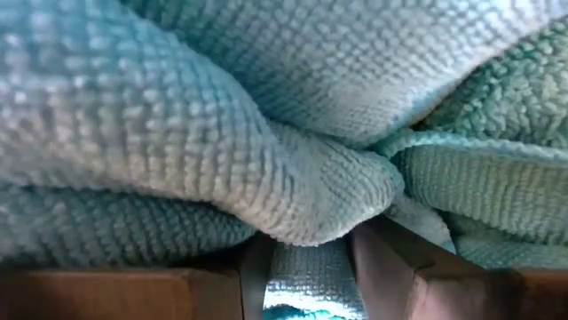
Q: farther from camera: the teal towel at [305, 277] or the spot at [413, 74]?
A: the teal towel at [305, 277]
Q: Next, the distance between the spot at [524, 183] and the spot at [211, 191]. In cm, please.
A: 8.4 centimeters
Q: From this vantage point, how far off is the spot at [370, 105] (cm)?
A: 6.5 centimeters
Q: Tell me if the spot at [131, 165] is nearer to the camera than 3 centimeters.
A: nope
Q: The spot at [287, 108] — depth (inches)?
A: 2.5 inches
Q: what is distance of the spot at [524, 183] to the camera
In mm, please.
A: 78 millimeters
